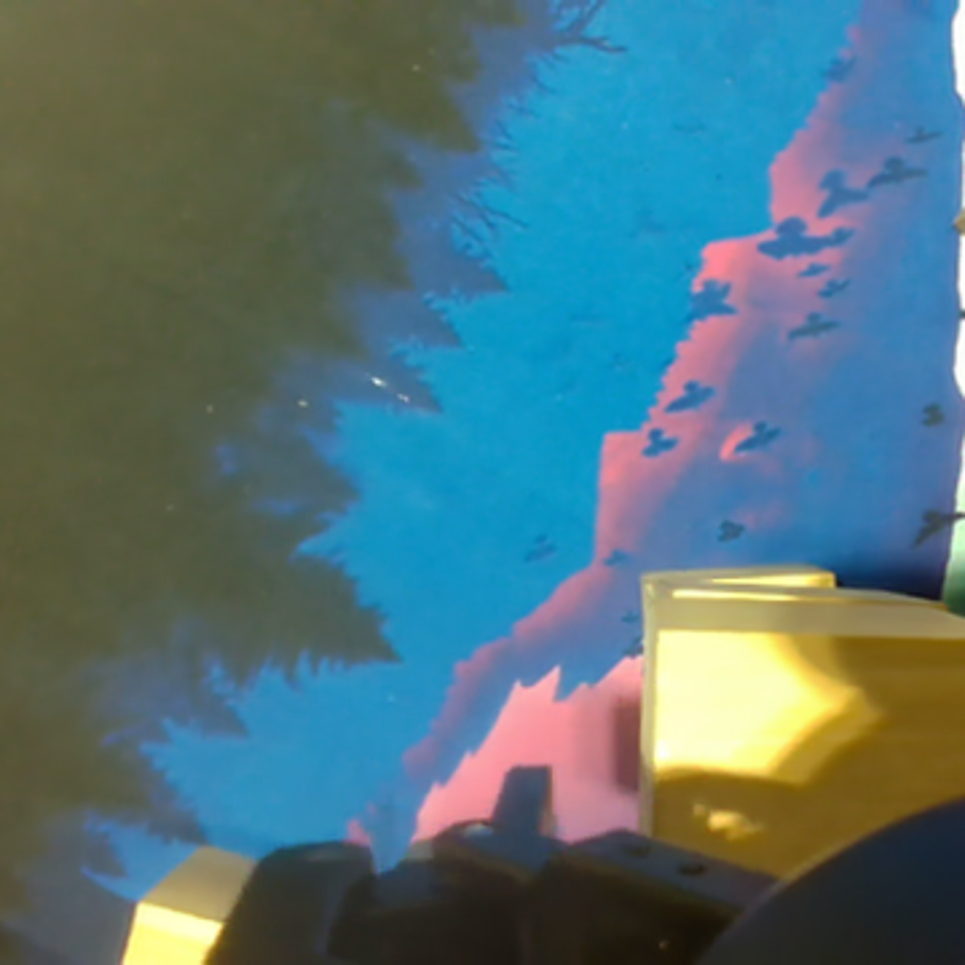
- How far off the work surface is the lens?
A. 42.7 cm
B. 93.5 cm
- A. 42.7 cm
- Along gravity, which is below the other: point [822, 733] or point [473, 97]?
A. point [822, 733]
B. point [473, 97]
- B. point [473, 97]
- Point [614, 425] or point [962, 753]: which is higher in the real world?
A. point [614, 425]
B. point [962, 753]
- B. point [962, 753]
